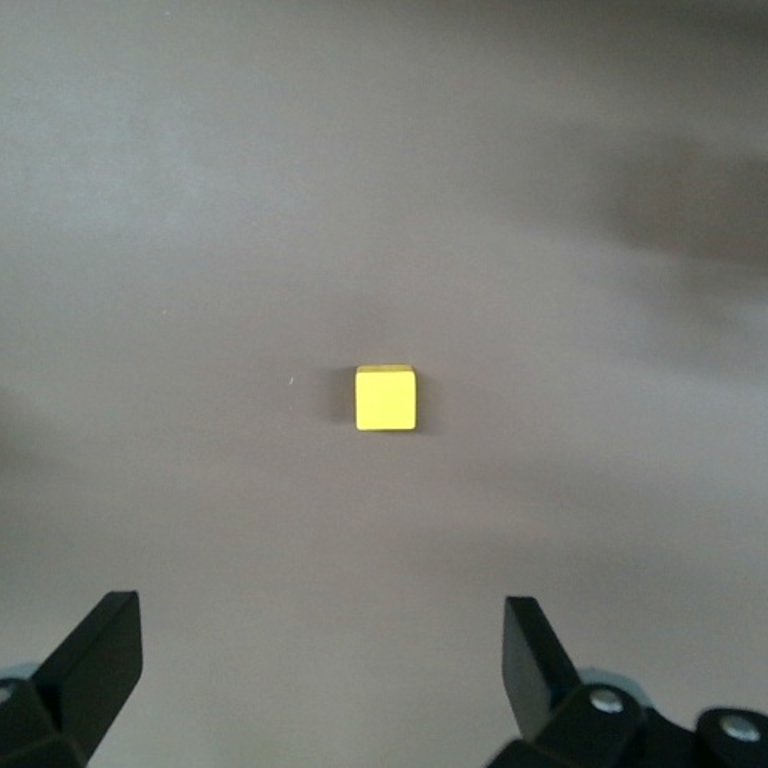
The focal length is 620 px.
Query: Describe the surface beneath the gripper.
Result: A plain, smooth grey surface
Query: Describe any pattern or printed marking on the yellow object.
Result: It is plain yellow with no visible pattern or printed marking.
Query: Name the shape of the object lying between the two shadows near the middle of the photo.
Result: A cube
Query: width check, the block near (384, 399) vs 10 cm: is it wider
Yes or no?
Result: No
